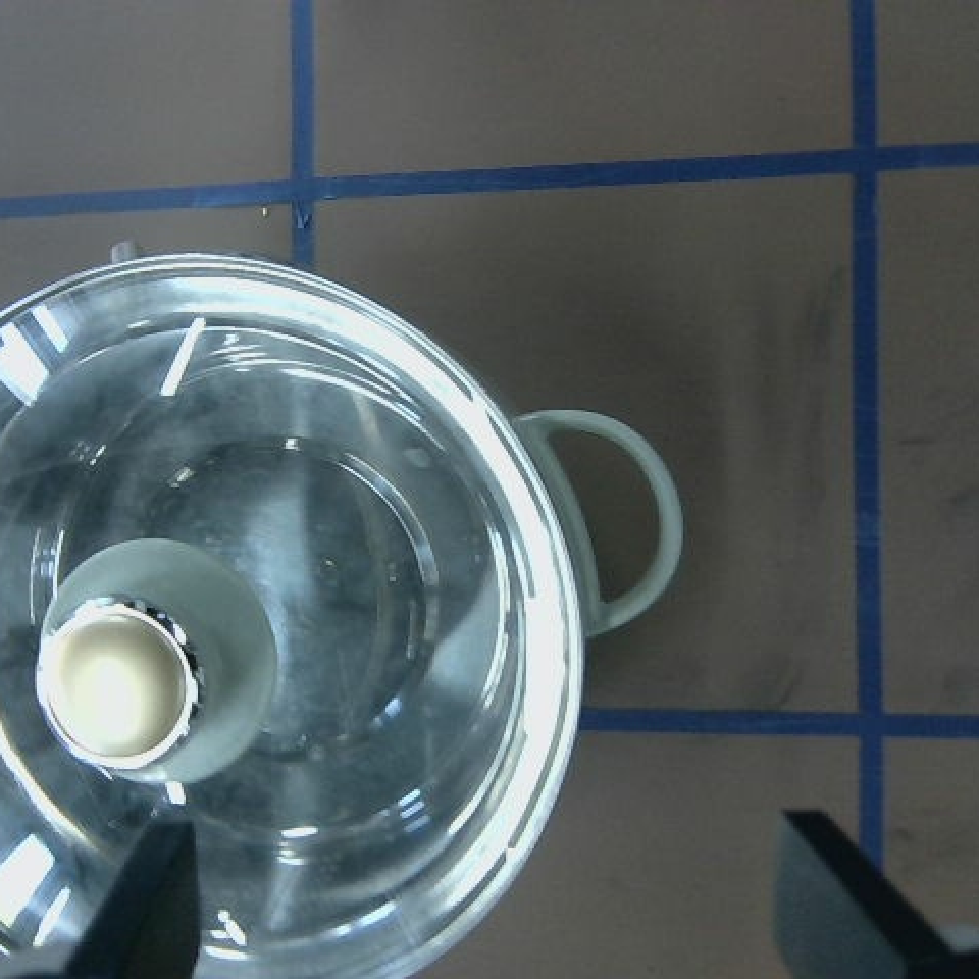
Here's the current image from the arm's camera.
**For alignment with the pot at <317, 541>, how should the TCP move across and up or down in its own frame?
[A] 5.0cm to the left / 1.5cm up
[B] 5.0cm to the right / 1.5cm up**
A

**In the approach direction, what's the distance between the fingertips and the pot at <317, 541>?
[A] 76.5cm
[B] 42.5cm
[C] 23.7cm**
C

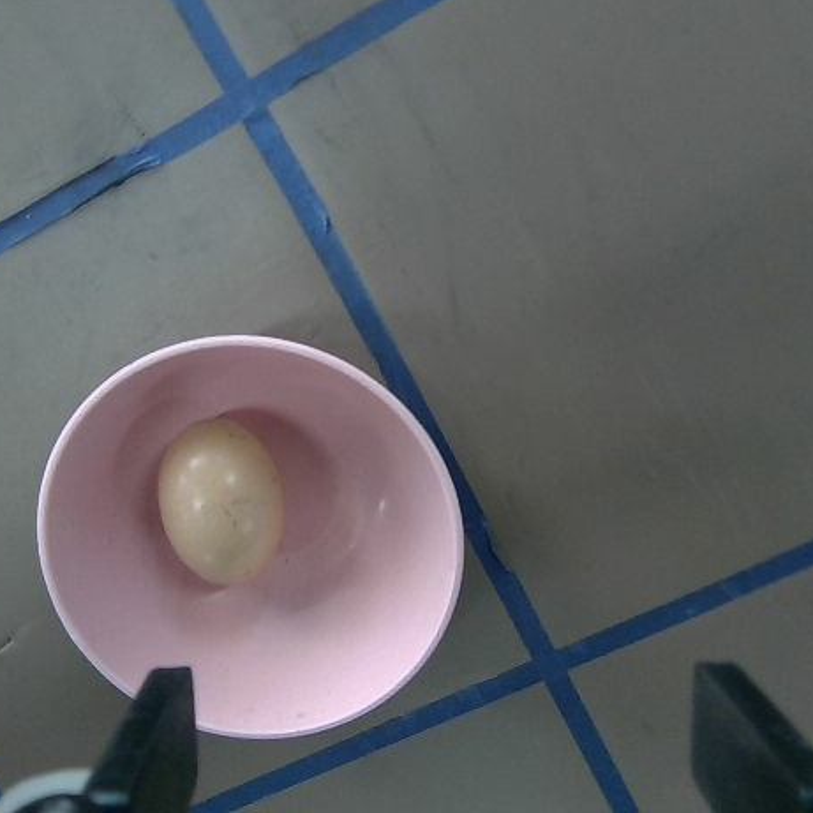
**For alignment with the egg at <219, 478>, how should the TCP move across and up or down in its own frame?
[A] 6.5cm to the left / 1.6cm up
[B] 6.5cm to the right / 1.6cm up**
A

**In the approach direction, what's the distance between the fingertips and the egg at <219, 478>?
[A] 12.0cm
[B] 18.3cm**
A

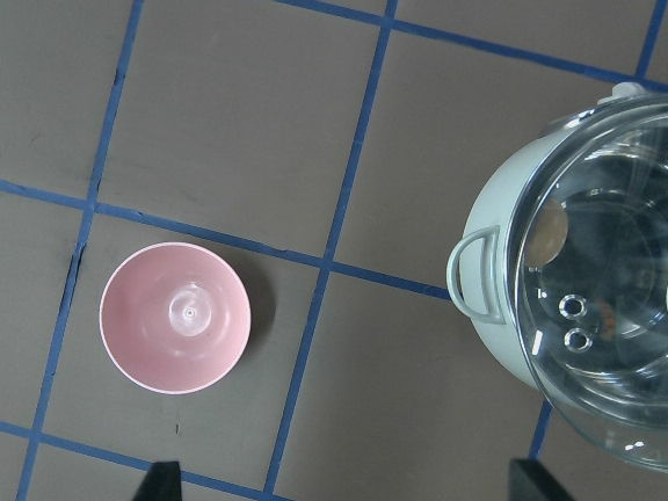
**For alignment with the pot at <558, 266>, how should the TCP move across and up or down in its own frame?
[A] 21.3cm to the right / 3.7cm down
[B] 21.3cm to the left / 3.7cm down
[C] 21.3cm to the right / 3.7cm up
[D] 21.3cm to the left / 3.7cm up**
C

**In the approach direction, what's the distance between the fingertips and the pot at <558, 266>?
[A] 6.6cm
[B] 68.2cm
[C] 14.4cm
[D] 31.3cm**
D

